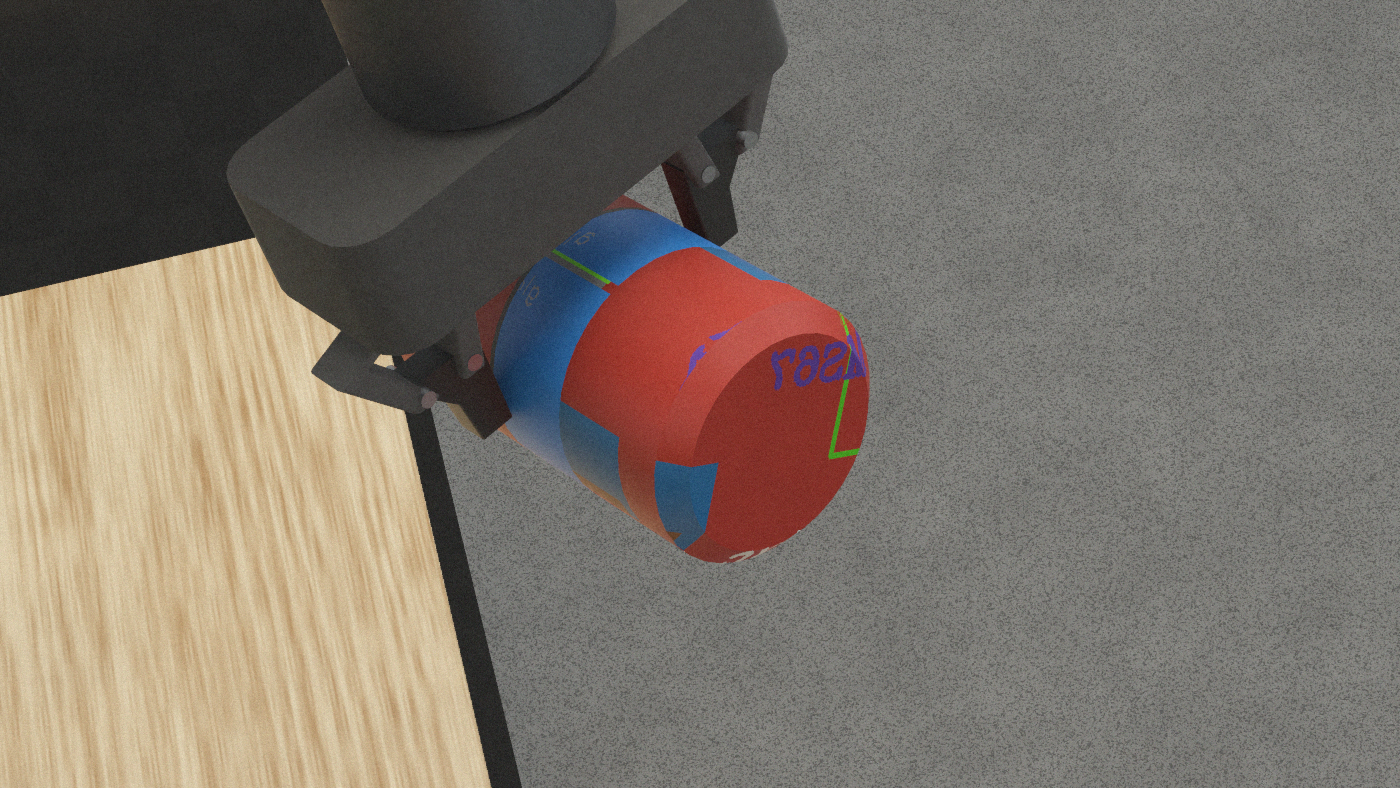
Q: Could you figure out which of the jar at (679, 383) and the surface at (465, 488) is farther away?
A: surface at (465, 488)
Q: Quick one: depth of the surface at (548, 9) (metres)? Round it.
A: 0.7
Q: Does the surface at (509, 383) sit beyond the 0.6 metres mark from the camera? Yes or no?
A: yes
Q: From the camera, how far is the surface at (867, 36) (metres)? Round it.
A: 2.2
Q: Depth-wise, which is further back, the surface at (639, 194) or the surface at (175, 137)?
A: surface at (639, 194)
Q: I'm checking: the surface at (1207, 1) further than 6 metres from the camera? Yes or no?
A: no
